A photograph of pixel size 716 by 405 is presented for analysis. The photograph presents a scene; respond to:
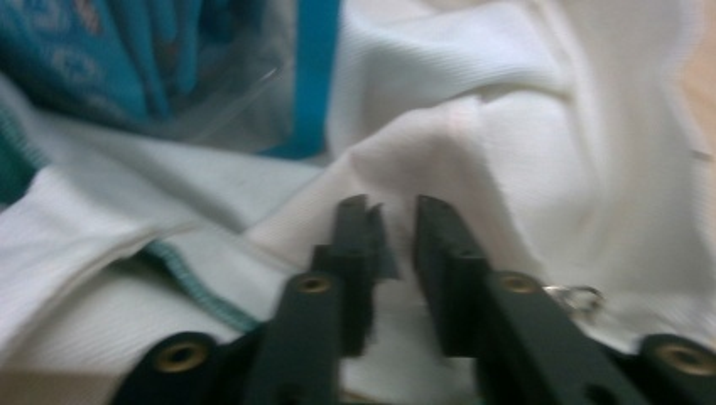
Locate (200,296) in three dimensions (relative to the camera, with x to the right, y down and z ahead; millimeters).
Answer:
(-39, 23, 91)

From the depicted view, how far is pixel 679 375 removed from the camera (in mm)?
55

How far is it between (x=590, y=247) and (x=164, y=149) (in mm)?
169

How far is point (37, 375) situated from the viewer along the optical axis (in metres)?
0.078

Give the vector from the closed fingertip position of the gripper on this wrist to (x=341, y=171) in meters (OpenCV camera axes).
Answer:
(-0.014, -0.017, 0.010)

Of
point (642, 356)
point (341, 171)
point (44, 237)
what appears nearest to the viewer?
point (642, 356)

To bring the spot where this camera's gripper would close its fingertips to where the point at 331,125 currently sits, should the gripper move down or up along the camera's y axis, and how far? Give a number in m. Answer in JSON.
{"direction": "up", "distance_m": 0.035}

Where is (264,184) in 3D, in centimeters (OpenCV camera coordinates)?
(-3.4, -0.6, 13.3)

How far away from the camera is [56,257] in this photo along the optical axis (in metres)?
0.083

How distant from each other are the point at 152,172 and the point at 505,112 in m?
0.130

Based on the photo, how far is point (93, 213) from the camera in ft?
0.304

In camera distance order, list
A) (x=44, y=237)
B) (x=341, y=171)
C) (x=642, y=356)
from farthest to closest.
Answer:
1. (x=341, y=171)
2. (x=44, y=237)
3. (x=642, y=356)

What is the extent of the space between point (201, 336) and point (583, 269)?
0.460ft

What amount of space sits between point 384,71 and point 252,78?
5.9 cm

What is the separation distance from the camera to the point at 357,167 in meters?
0.123

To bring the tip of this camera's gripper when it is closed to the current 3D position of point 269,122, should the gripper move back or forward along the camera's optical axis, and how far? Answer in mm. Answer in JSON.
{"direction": "forward", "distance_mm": 43}

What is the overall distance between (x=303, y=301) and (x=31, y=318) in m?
0.059

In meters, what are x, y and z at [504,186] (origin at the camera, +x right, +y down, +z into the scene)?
(0.048, -0.005, 0.119)

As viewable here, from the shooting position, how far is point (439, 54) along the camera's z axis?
0.133m

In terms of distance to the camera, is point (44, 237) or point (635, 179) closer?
point (44, 237)

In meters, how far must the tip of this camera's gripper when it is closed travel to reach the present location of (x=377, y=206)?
0.010

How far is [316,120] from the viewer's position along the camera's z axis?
5.36 inches

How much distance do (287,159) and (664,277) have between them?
14.8 centimetres

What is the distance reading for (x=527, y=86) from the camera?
15.4 centimetres

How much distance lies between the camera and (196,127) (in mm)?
153

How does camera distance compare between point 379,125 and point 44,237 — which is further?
point 379,125

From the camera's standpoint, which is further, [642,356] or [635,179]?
[635,179]
